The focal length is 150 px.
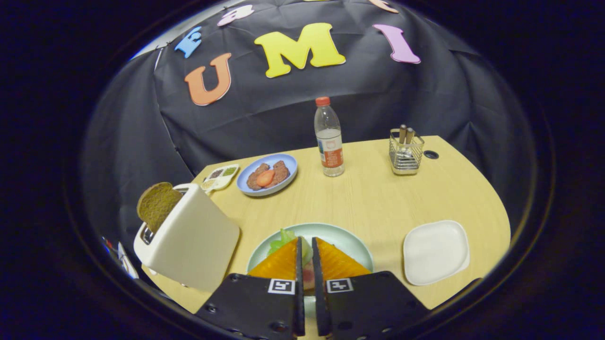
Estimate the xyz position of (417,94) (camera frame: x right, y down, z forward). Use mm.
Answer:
(534, -441, 483)

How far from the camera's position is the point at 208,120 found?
2.114ft

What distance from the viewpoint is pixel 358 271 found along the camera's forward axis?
0.076 metres

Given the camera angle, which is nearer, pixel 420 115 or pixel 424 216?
pixel 424 216

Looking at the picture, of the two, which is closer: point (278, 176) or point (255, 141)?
point (278, 176)

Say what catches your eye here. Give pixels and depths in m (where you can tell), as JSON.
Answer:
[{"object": "clear water bottle", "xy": [329, 136]}, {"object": "cream toaster", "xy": [189, 239], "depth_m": 0.161}, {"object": "white tray", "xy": [436, 251]}, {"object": "blue plate", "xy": [288, 165], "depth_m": 0.505}, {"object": "tabletop", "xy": [378, 199], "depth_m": 0.315}, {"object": "small divided dish", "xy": [220, 176], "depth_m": 0.539}]

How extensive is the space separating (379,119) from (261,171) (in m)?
0.577

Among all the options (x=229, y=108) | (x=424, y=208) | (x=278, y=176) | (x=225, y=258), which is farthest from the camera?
(x=229, y=108)

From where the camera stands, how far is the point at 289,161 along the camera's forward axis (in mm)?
518

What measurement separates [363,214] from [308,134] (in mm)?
519

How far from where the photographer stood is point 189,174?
0.791m

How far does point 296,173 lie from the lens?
1.486 feet

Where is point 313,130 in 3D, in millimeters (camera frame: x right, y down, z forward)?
(30, -229, 678)

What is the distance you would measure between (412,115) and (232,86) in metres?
0.902

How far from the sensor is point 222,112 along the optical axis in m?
0.631

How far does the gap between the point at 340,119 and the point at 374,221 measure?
534 millimetres

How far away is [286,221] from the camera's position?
1.045ft

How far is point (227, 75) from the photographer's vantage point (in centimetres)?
51.2
